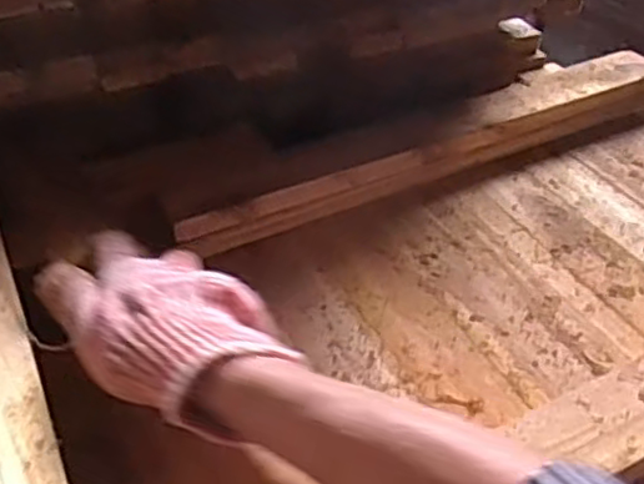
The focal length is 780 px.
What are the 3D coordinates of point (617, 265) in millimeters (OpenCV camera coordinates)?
(219, 17, 565)

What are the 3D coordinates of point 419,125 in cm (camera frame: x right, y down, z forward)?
(8.1, -9.6, 63.3)

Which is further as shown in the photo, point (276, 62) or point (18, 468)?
point (276, 62)

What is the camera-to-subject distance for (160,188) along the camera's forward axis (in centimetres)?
59.0

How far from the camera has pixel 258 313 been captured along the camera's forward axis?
411 mm

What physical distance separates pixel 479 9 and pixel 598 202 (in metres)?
0.222

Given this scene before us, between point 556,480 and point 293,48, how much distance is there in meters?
0.468

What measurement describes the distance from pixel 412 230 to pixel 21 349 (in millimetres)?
298

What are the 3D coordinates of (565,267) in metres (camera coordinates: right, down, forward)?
(0.180, 0.019, 0.564)

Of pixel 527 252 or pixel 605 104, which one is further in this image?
pixel 605 104

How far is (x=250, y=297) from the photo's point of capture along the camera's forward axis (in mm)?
413

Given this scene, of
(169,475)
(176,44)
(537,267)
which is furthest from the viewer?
(176,44)

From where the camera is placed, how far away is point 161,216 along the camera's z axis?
1.846 feet

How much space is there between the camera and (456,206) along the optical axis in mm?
624

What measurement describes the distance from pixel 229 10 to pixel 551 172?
11.91 inches

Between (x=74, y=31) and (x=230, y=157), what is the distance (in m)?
0.147

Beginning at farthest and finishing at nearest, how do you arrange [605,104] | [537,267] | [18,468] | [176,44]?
[605,104] > [176,44] > [537,267] > [18,468]

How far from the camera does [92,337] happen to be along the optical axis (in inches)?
15.04

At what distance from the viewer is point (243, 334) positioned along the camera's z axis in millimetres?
365

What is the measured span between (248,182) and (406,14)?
0.738 feet

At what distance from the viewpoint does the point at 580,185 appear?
2.107 feet

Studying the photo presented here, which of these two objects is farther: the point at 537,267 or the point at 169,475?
the point at 537,267

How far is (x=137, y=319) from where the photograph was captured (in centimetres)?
37.5
